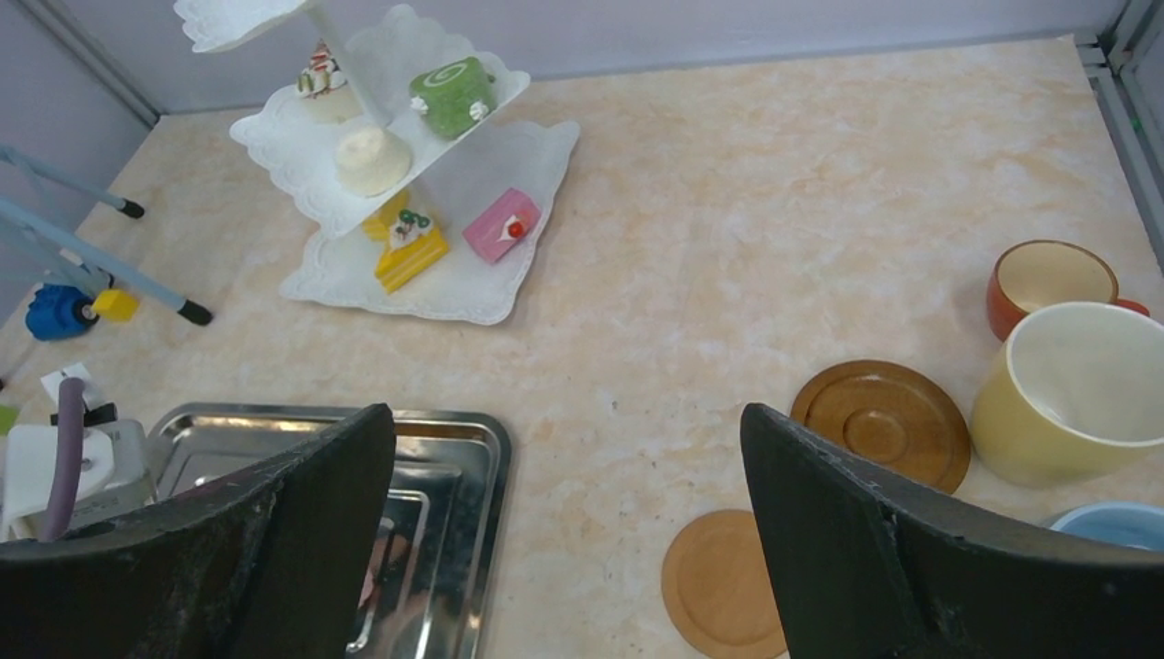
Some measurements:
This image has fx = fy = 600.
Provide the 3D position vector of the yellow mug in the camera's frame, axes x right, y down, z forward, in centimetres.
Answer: (30.7, 3.5, 35.3)
